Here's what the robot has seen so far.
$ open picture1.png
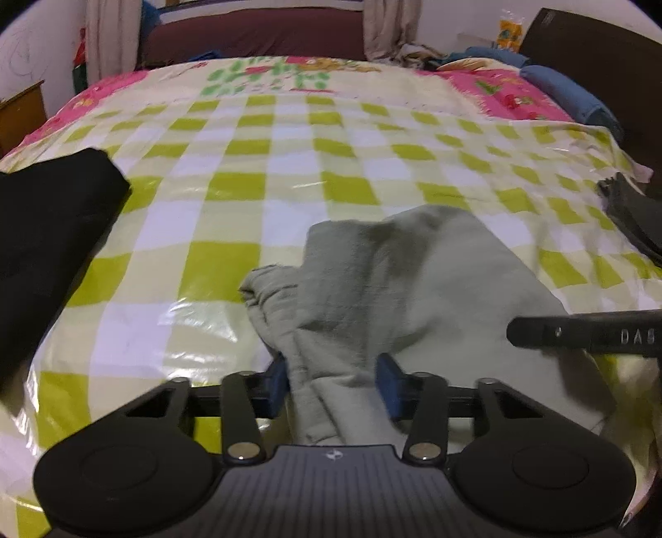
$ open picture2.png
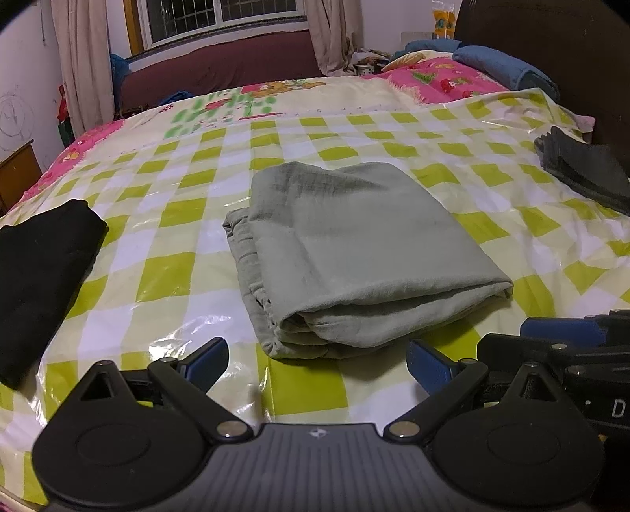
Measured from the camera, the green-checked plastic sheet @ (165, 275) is 25.1 cm away.
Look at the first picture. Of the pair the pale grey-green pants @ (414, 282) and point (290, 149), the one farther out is point (290, 149).
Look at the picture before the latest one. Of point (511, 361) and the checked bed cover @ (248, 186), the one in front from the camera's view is point (511, 361).
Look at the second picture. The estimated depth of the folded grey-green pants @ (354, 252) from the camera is 22.7 cm.
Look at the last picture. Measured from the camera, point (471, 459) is 4.4 cm away.
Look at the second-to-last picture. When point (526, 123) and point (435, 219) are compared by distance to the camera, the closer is point (435, 219).
